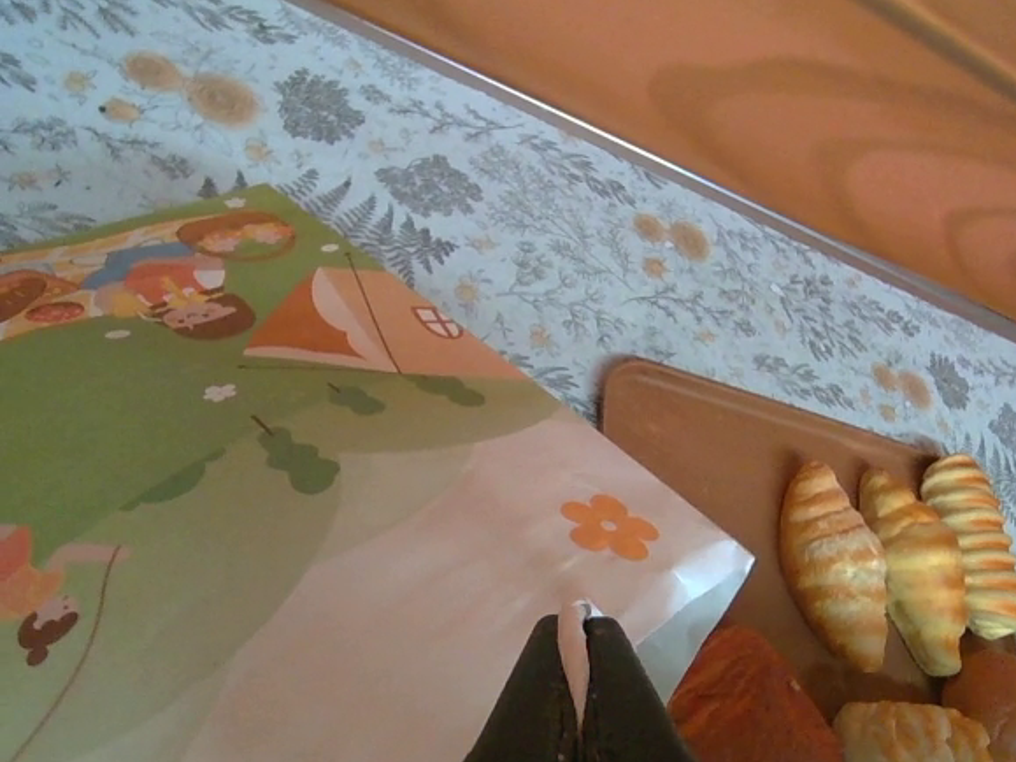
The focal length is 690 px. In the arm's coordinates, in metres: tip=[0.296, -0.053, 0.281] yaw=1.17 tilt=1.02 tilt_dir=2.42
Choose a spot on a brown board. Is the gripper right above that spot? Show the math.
Brown board: pixel (702, 432)
Going straight down, the gripper lands at: (302, 727)
Offset right in the image ≈ 0.241 m
Offset up in the image ≈ 0.199 m
Image right, in the arm's axes = (cos(yaw), sin(yaw)) = (cos(1.17), sin(1.17)) = (0.390, 0.921)
Image up, in the arm's axes = (-sin(yaw), cos(yaw)) = (-0.921, 0.390)
Move = offset right × image right + offset up × image up = 0.241 × (0.390, 0.921) + 0.199 × (-0.921, 0.390) = (-0.089, 0.300) m
New position = tip + move = (0.296, -0.053) + (-0.089, 0.300) = (0.207, 0.247) m
Length of the move = √((-0.089)² + 0.300²) = 0.313 m
Lined up (within 0.02 m)? 0.313 ≥ 0.02, so no
